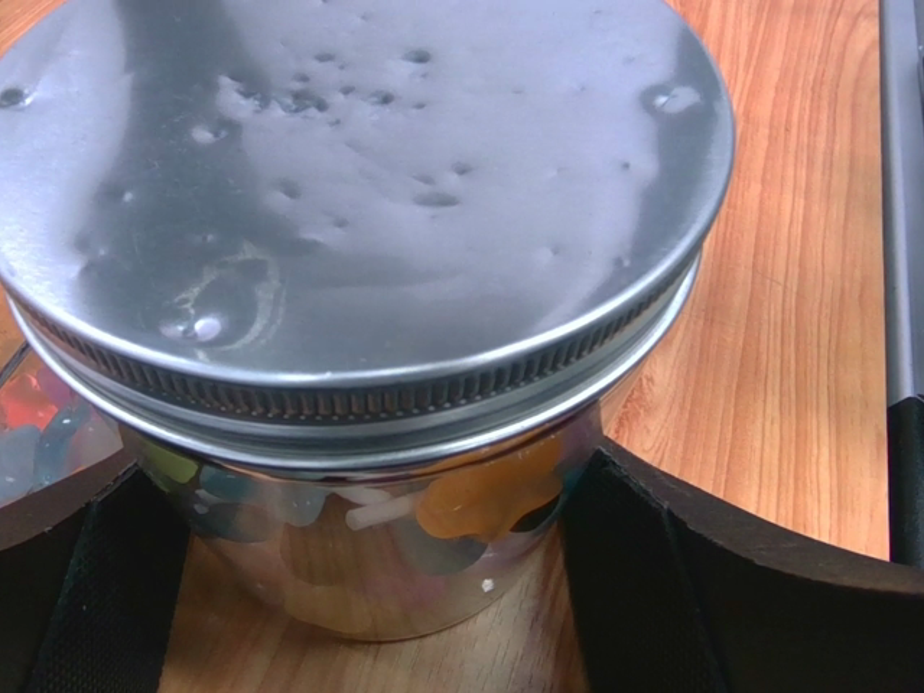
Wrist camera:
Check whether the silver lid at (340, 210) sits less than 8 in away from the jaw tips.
yes
